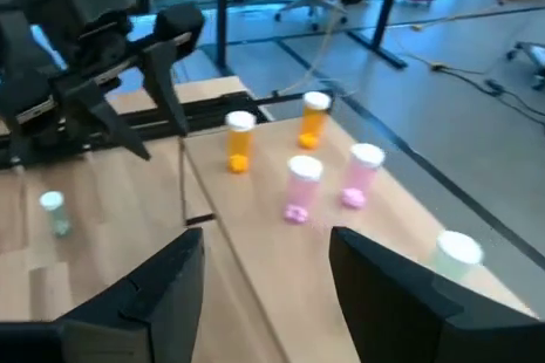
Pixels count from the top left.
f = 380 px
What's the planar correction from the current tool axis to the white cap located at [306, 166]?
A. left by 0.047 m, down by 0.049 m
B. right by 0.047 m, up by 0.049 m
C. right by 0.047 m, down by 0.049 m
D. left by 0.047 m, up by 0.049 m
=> C
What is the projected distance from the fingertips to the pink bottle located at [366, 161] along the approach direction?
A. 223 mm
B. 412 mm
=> A
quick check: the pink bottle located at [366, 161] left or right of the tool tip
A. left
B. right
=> B
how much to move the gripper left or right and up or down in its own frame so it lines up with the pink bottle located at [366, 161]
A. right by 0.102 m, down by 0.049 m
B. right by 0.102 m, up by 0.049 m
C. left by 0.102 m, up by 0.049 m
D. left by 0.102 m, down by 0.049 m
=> A
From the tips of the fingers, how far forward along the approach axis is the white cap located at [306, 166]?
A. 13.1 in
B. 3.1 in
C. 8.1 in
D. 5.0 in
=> C
